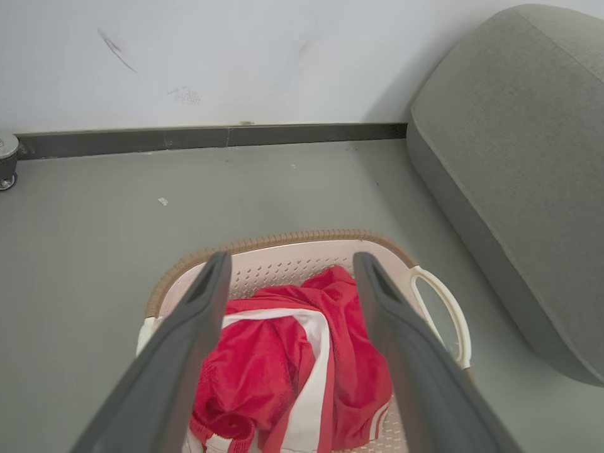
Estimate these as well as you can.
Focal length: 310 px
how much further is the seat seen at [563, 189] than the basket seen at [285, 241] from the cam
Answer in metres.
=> 0.055 meters
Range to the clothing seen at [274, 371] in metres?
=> 0.315 meters
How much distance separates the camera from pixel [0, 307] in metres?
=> 0.351 meters
